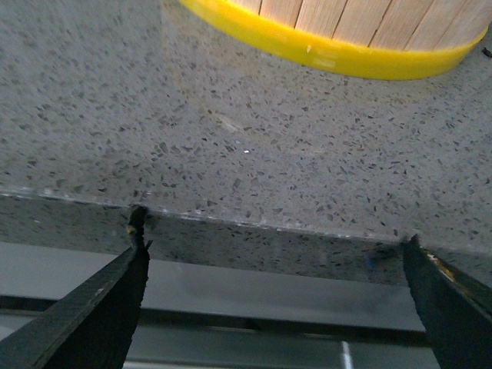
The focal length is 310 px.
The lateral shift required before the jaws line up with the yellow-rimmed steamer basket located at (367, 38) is 0.05 m right.
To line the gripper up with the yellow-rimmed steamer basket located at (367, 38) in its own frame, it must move 0.06 m up.
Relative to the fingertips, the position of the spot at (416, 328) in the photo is lower.
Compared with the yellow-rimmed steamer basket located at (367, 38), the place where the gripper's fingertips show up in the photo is lower.
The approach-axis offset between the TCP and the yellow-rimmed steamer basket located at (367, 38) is 0.07 m.
